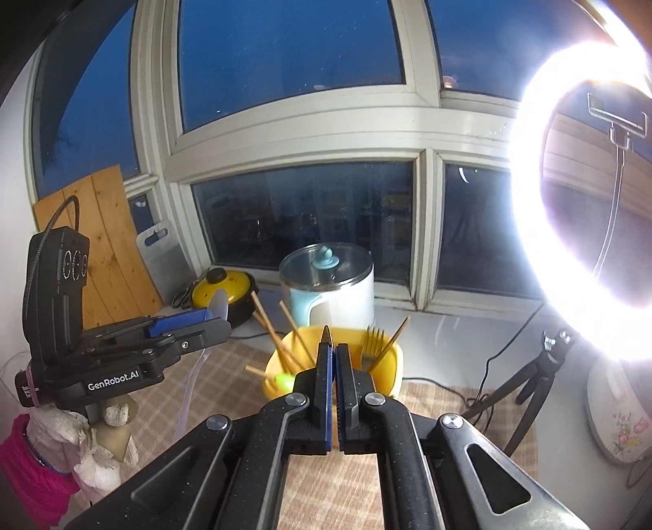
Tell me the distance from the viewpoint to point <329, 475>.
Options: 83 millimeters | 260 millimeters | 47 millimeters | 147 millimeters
260 millimeters
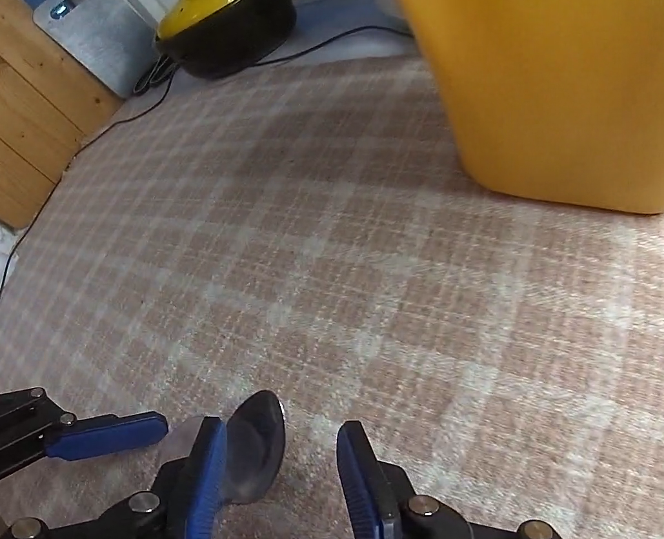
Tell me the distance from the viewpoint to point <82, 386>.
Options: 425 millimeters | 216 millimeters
216 millimeters
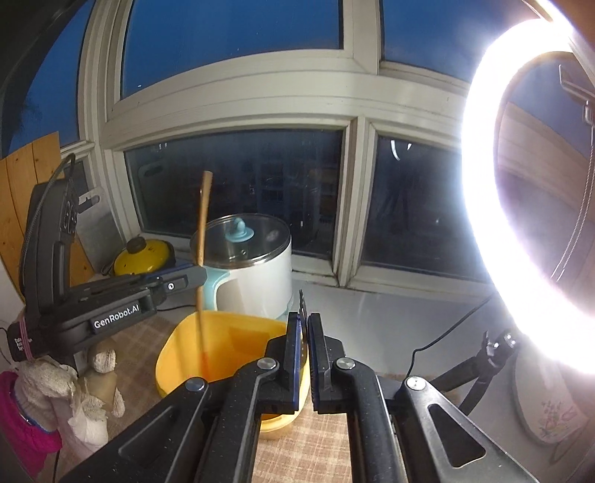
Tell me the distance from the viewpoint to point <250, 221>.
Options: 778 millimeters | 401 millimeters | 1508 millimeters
401 millimeters
